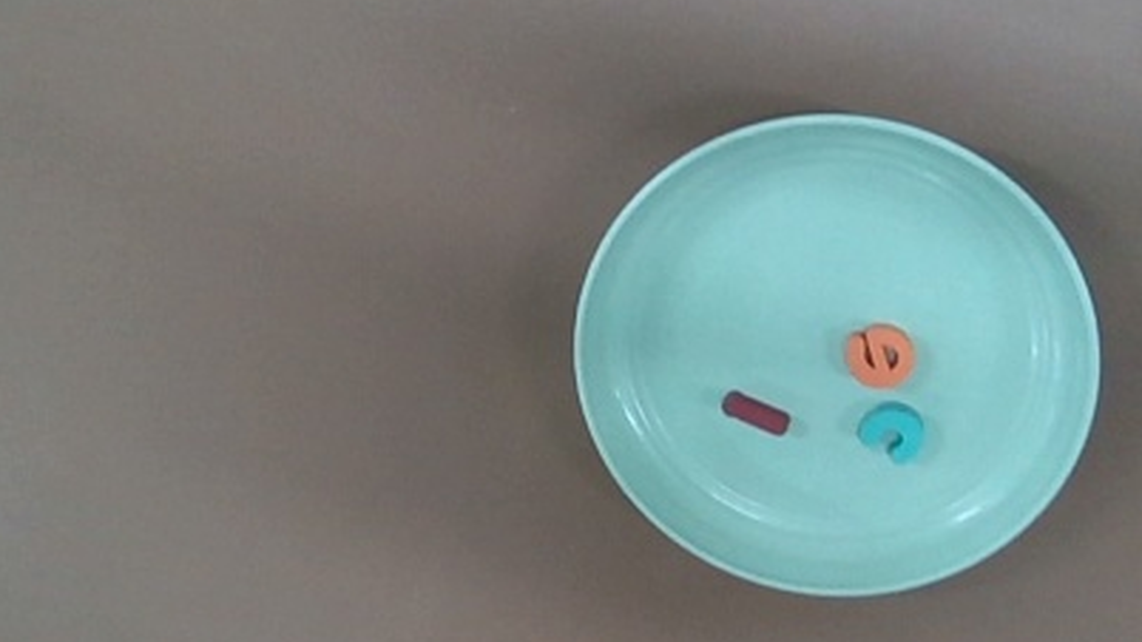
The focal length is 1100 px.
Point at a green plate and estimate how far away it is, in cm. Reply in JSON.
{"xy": [796, 234], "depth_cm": 42.3}
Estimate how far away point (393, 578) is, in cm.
53.8
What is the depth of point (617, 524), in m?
0.497
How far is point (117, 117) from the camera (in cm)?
47.1
